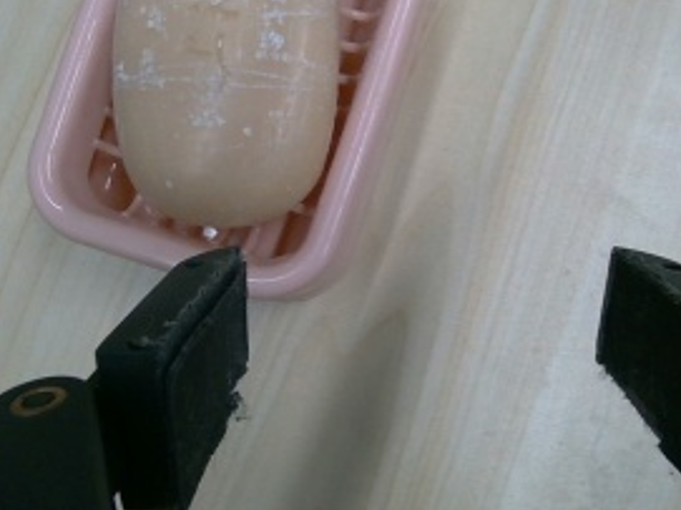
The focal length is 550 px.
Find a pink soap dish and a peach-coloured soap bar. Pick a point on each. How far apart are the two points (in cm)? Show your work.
Pink soap dish: at (383, 3), depth ≈ 14.3 cm
Peach-coloured soap bar: at (227, 54), depth ≈ 12.8 cm
Difference across the image ≈ 4.1 cm
Depth difference = 14.3 − 12.8 = 1.5 cm
Total distance = √(difference across the image² + depth difference²) = √(4.1² + 1.5²) = 4.4 cm
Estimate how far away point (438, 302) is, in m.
0.17
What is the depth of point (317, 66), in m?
0.13
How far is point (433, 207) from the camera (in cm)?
16.9
